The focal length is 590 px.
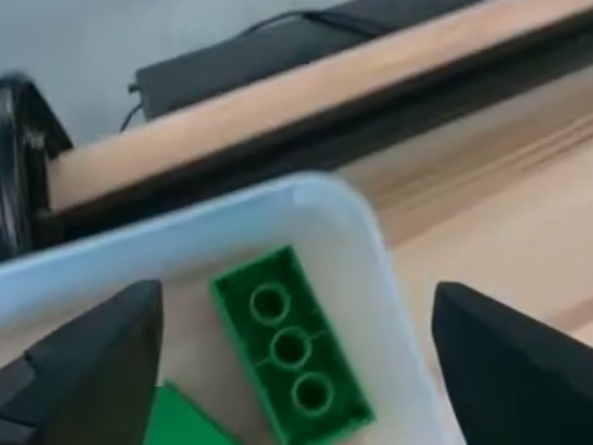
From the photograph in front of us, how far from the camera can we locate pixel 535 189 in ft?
0.82

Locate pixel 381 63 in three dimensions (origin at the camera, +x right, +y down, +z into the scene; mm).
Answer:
(34, -65, 243)

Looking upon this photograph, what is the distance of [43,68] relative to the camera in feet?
3.64

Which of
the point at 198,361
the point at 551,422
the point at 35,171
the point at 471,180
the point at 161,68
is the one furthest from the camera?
the point at 161,68

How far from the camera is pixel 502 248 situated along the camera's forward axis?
0.793 feet

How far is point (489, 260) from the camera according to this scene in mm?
240

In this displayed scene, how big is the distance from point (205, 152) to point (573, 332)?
0.16 metres

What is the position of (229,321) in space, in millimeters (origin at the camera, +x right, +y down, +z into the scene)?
(-23, 33, 199)

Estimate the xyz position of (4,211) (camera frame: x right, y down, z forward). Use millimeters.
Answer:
(-93, -3, 181)

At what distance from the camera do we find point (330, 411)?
0.20 metres

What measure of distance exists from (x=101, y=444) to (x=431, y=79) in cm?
20.0

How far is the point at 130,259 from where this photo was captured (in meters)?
0.18

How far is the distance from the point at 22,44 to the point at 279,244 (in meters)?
1.10

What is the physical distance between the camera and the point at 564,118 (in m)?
0.26

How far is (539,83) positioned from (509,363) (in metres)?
0.21

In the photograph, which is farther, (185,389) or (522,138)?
(522,138)

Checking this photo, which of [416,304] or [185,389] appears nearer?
[185,389]

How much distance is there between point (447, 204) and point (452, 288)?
0.14m

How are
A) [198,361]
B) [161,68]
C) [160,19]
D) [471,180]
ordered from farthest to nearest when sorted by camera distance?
1. [160,19]
2. [161,68]
3. [471,180]
4. [198,361]

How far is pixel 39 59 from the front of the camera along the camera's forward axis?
1.11 meters

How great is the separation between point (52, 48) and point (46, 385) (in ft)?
3.94

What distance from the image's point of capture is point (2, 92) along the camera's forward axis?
0.19 meters

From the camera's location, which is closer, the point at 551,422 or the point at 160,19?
the point at 551,422
